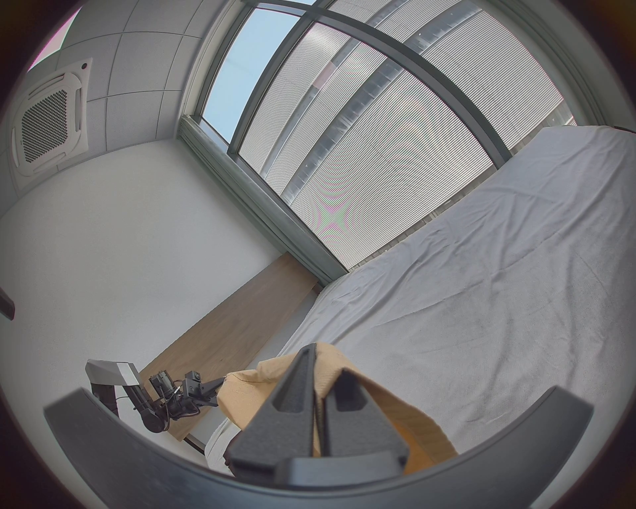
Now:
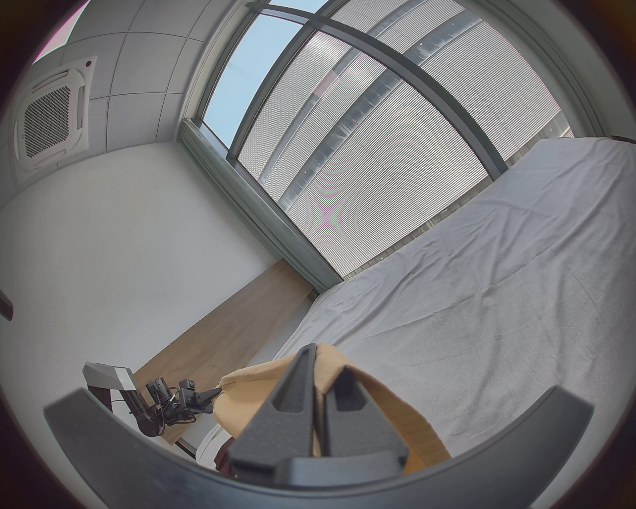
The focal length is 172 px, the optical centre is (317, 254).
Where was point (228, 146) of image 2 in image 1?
[228, 141]
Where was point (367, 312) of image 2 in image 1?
[375, 301]
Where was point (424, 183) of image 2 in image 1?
[428, 171]
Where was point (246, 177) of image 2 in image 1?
[248, 172]
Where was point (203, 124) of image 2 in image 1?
[202, 120]
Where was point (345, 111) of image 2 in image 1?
[345, 103]
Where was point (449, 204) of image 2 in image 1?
[454, 193]
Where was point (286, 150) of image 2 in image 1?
[288, 142]
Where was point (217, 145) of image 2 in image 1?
[218, 140]
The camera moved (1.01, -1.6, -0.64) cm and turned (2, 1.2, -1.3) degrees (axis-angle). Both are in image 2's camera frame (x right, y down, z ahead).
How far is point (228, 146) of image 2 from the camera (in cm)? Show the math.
Match in image 1: (228, 141)
Lens distortion: too large to triangulate
Depth: about 152.0 cm
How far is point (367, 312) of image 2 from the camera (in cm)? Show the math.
Match in image 1: (375, 301)
Lens distortion: small
With the camera's turn undone = (375, 301) rotated by (-2, -1.2, 1.3) degrees = (370, 308)
Shift in y = 308 - 312 = -4 px, too small to triangulate
Depth: about 68.5 cm
